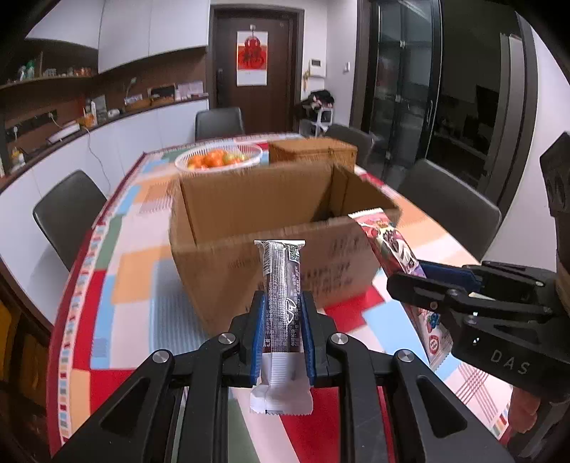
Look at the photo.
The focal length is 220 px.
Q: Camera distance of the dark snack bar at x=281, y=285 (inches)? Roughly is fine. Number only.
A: 5
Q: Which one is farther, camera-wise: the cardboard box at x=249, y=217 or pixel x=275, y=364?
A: cardboard box at x=249, y=217
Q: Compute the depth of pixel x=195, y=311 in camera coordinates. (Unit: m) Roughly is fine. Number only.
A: 0.20
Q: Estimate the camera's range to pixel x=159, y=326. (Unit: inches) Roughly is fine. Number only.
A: 10
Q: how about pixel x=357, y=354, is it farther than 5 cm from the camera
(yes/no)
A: Yes.
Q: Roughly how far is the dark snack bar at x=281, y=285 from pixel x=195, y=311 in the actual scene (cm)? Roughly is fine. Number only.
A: 13
